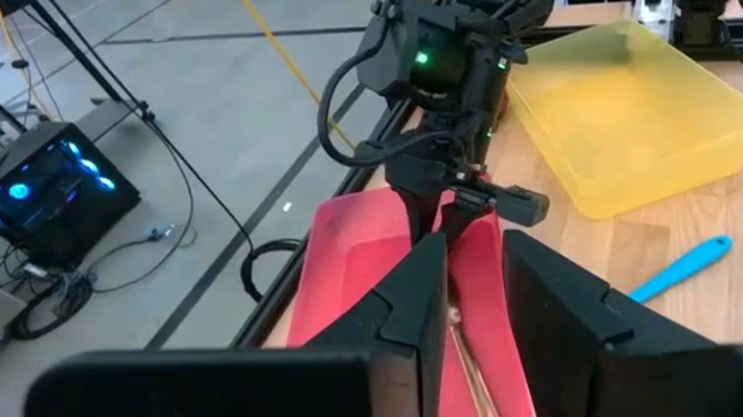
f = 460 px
Tool tip up/down in camera frame to the handle at pixel column 711, row 249 ... down
the handle at pixel column 711, row 249 depth along approach from the jaw tips ... 24.9cm
the handle at pixel column 711, row 249 lateral offset from the fingertips ... right by 23.5cm
